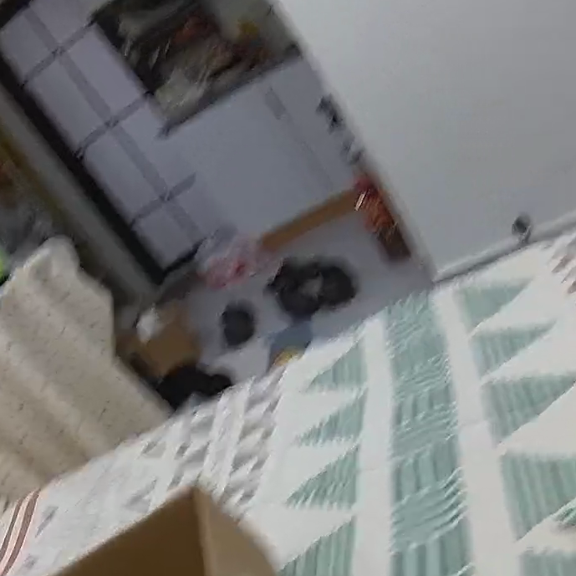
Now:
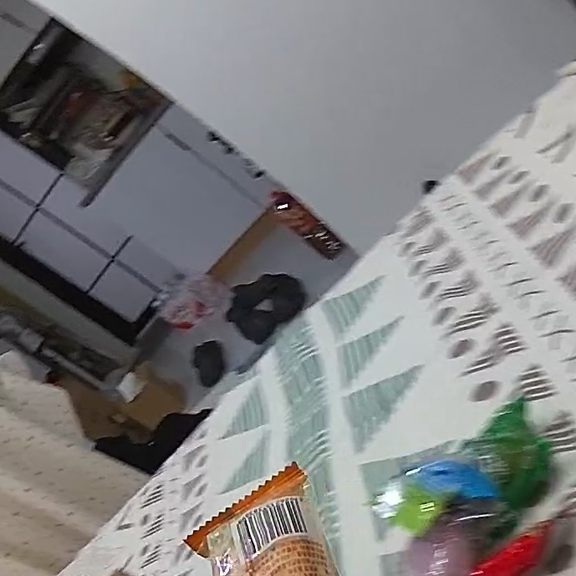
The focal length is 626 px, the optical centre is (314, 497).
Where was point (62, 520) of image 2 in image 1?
[68, 426]
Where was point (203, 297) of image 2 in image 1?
[246, 259]
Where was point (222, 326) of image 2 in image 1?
[261, 292]
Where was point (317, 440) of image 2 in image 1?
[434, 415]
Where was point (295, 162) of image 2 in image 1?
[401, 156]
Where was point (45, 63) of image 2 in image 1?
out of view
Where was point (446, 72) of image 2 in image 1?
[574, 122]
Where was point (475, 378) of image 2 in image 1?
out of view
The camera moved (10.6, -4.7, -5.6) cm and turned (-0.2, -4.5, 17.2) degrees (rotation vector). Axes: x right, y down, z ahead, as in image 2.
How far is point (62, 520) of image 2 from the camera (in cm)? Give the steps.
Match in image 1: (68, 426)
Lens distortion: too large to triangulate
Depth ≈ 104.5 cm
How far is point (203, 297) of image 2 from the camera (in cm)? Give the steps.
Match in image 1: (246, 259)
Lens distortion: too large to triangulate
Depth ≈ 259.9 cm
